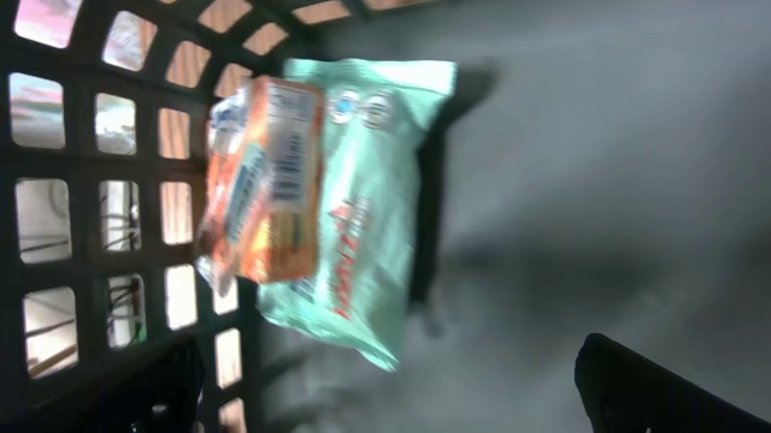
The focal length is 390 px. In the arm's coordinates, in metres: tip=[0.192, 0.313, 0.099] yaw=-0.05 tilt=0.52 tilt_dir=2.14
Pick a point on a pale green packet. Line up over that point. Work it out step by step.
Pale green packet: at (343, 306)
Where the gripper would land: (444, 286)
Gap right in the picture ≈ -0.031 m
Gap up in the picture ≈ -0.002 m
Picture right, in the arm's axes = (cos(yaw), sin(yaw)) = (cos(-0.05), sin(-0.05)) = (0.999, -0.050)
Picture up, in the arm's axes = (-sin(yaw), cos(yaw)) = (0.050, 0.999)
Move = gap right * picture right + gap up * picture up = -0.031 * (0.999, -0.050) + (-0.002) * (0.050, 0.999) = (-0.031, 0.000) m
Goal = tip + move = (0.192, 0.313) + (-0.031, 0.000) = (0.161, 0.313) m
Length of the move = sqrt((-0.031)^2 + 0.000^2) = 0.031 m
Lined up before moving (within 0.02 m)? 0.031 >= 0.02, so no
